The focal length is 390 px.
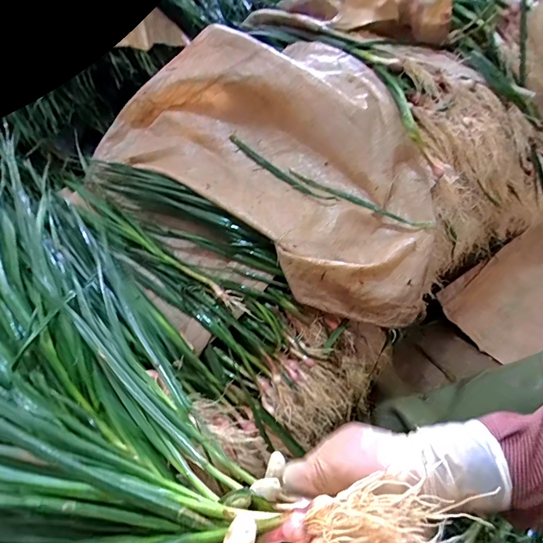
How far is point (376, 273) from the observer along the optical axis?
18.54 inches

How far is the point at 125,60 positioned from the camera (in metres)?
0.690

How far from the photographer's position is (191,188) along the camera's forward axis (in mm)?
522

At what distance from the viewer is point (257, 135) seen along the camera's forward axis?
57.8 cm

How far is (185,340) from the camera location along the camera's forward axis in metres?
0.500

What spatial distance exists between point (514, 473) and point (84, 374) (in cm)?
39.0

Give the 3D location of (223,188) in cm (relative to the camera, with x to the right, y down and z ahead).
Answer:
(-6.4, -11.2, 53.0)

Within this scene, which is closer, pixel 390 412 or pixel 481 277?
pixel 390 412

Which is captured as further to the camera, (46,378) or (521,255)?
(521,255)

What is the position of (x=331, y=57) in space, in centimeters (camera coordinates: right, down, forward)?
(8.5, -30.2, 55.5)

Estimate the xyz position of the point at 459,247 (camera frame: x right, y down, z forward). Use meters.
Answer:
(0.279, -0.035, 0.584)

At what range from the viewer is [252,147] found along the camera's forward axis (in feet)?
1.909

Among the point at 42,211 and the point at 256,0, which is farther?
the point at 256,0

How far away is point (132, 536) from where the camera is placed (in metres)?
0.279

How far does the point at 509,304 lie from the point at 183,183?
678 mm

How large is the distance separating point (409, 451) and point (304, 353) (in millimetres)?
212

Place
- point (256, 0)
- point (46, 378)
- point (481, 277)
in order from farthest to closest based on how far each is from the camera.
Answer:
point (256, 0)
point (481, 277)
point (46, 378)

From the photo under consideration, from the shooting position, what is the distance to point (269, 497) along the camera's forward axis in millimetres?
285

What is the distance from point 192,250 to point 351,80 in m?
0.318

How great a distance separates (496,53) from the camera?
1.859 ft

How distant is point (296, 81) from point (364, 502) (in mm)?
476

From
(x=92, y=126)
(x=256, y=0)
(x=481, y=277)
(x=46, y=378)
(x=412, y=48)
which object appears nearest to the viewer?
(x=46, y=378)

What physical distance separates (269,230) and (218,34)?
0.300 m
